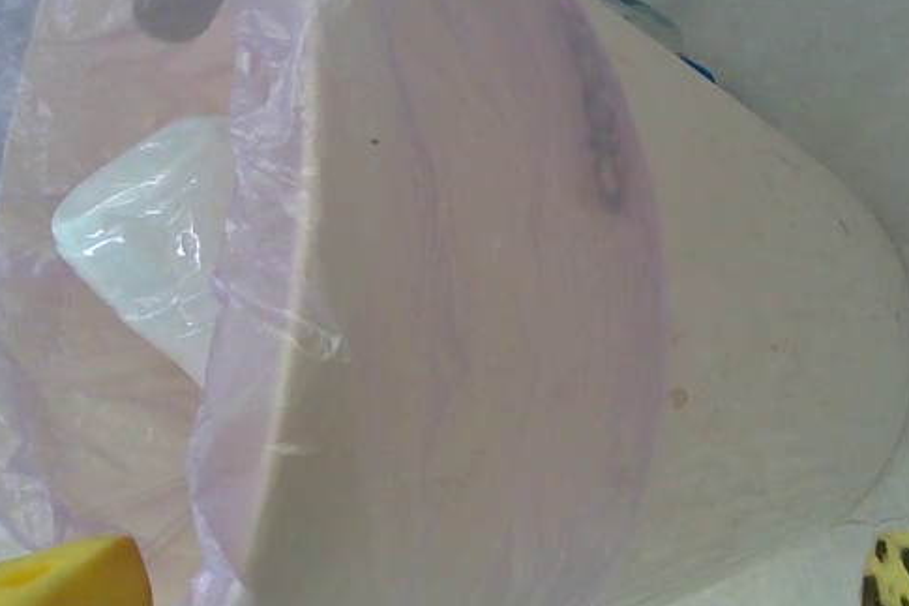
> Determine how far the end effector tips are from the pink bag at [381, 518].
2 cm
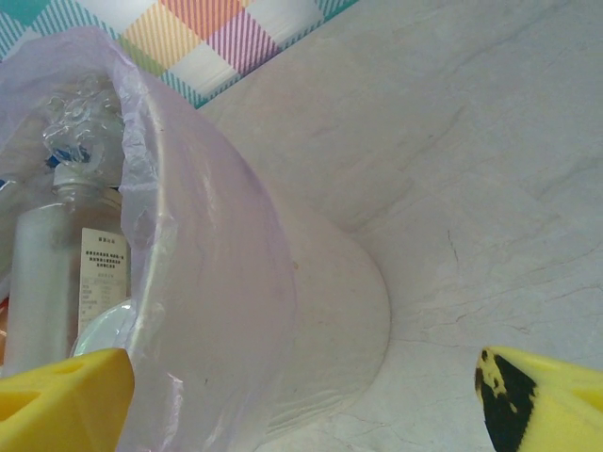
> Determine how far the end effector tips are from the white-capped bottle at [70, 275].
19 cm
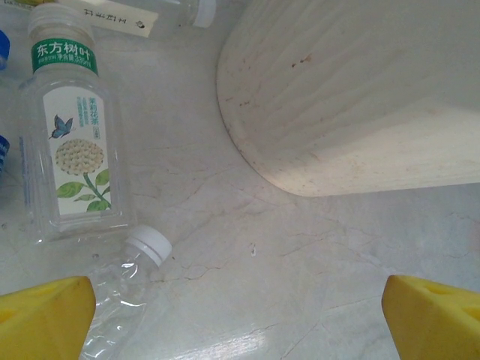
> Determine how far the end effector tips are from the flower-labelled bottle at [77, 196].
11 cm
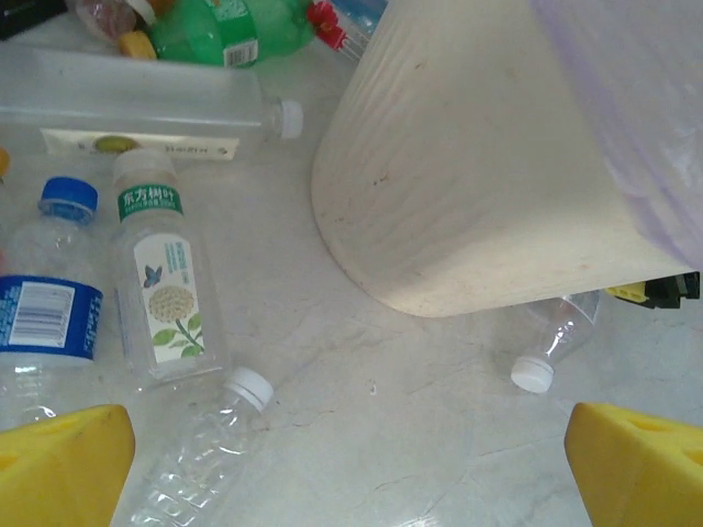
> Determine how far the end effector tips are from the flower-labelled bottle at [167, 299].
18 cm
